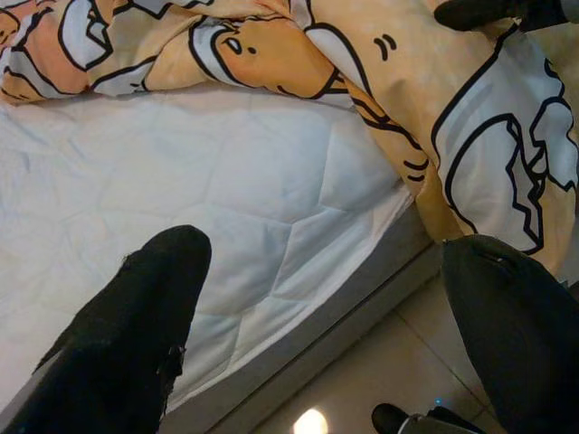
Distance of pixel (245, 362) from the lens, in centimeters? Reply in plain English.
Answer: Pixel (245, 362) appears at a camera distance of 39.6 cm.
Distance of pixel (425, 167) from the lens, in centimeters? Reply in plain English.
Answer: Pixel (425, 167) appears at a camera distance of 37.5 cm.
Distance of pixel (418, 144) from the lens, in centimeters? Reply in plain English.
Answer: Pixel (418, 144) appears at a camera distance of 36.0 cm.
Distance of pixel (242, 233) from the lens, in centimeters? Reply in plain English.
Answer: Pixel (242, 233) appears at a camera distance of 36.5 cm.
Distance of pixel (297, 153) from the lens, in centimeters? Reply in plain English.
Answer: Pixel (297, 153) appears at a camera distance of 37.9 cm.
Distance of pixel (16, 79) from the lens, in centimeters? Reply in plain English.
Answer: Pixel (16, 79) appears at a camera distance of 46.2 cm.
